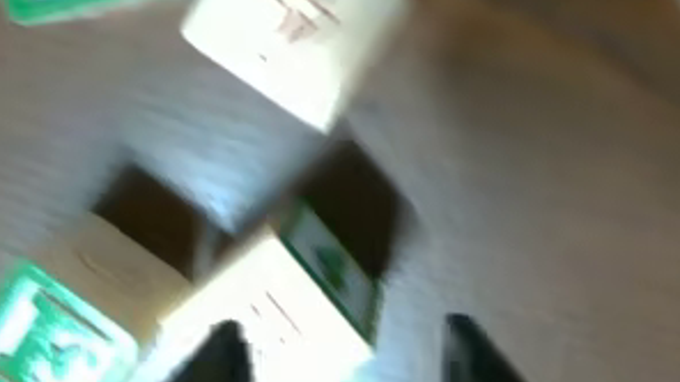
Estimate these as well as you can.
[request] Is the spot at pixel [228, 231] nearer the camera than the pale block near [290, 302] is?
[reply] Nope
[request] Which is closer to the camera if you compare the spot at pixel [28, 226] and the spot at pixel [607, 8]?
[reply] spot at pixel [607, 8]
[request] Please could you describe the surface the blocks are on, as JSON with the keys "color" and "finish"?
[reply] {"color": "greyish brown", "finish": "slightly shiny"}
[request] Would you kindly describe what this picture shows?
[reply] A blurry close-up shows several pale, wooden-looking blocks, some with green markings, casting dark shadows, with two dark gripper tips at the bottom edge.
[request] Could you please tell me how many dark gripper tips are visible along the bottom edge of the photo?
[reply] Two gripper tips
